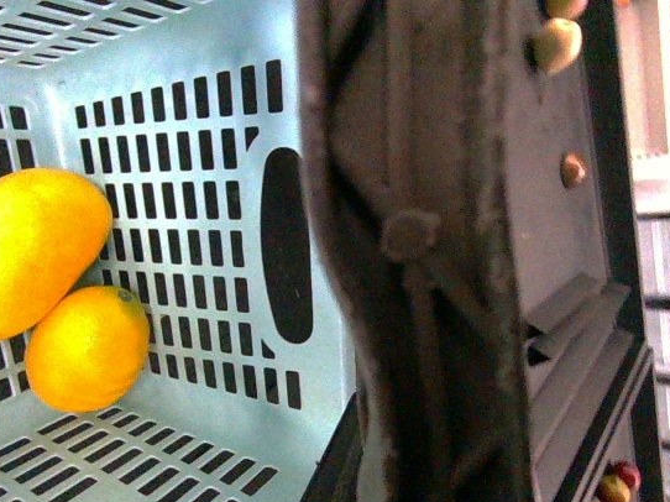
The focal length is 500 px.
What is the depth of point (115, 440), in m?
0.303
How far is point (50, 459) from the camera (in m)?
0.285
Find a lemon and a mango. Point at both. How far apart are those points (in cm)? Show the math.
Lemon: at (85, 348), depth ≈ 28.2 cm
Mango: at (14, 254), depth ≈ 24.7 cm
Gap across the image ≈ 5.4 cm
Depth gap = 28.2 - 24.7 = 3.5 cm
Distance = √(gap across the image² + depth gap²) = √(5.4² + 3.5²) = 6.4 cm
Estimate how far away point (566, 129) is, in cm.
94.0
